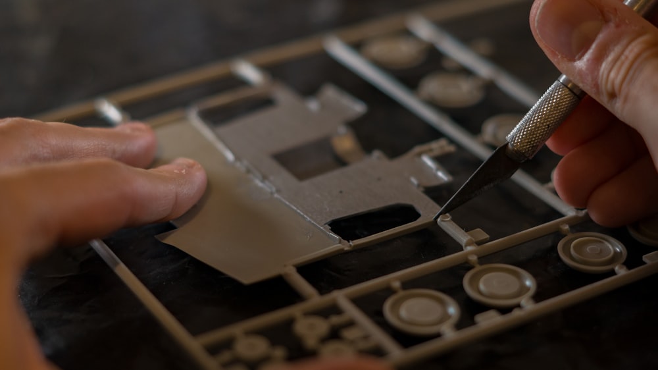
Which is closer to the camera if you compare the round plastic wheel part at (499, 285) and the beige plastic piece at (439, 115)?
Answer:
the round plastic wheel part
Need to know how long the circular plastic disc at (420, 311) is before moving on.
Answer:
1.8 cm
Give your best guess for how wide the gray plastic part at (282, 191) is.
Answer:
5.9 cm
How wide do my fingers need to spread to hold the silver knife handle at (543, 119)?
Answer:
0.8 cm
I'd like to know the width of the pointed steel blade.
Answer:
0.6 cm
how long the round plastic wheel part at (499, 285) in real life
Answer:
1.8 cm
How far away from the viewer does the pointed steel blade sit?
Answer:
33.5 cm
